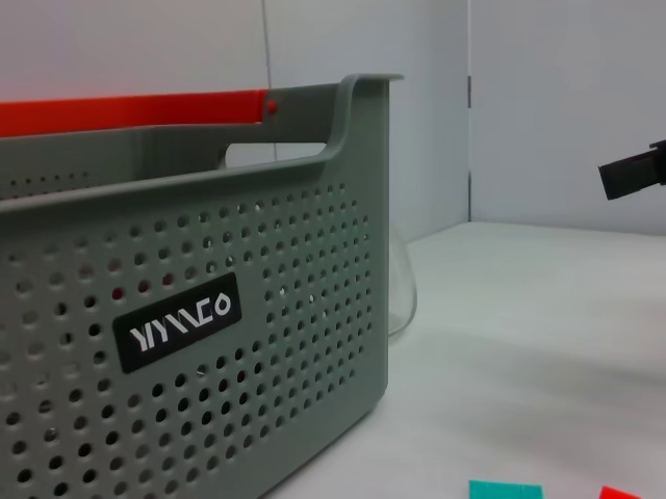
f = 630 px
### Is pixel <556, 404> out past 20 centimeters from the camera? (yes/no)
Yes

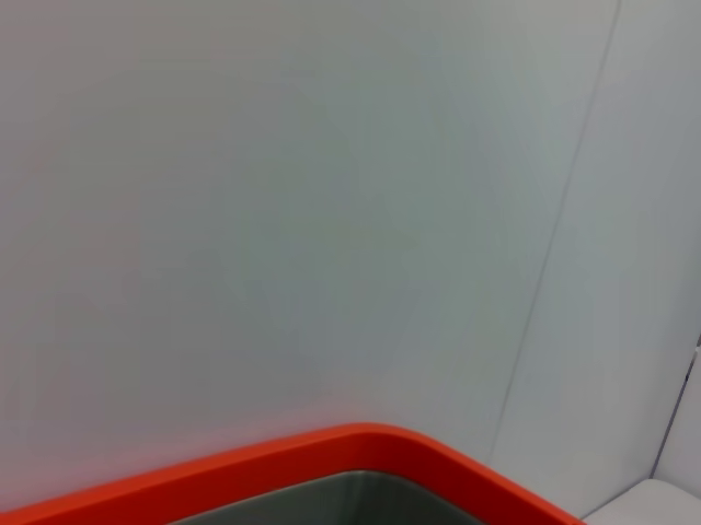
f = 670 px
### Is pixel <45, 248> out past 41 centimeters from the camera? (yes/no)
No

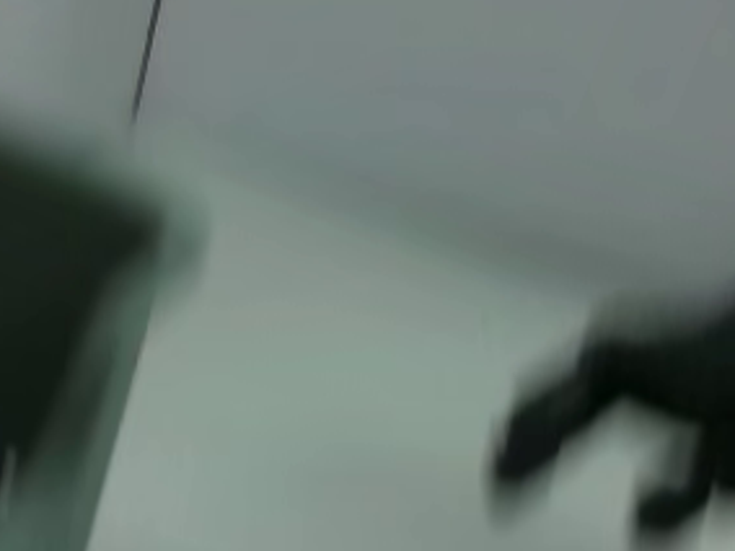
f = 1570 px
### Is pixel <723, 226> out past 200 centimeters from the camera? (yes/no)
No

